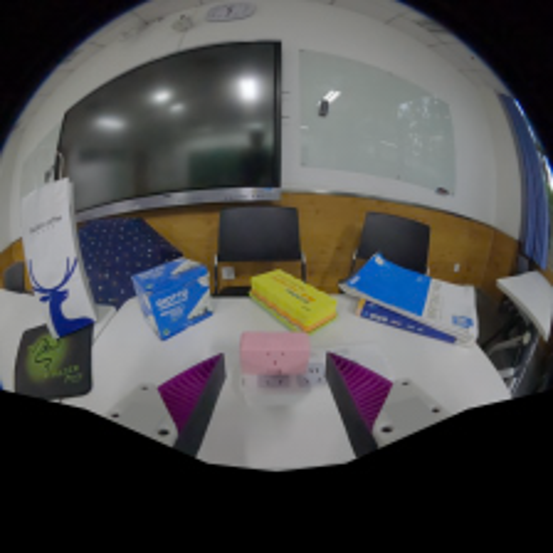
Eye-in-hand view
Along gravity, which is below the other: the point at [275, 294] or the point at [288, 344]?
The point at [275, 294]
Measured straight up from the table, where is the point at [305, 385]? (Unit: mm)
~31 millimeters
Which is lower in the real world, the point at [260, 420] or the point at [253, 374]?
The point at [260, 420]
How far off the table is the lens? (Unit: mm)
~227 millimeters
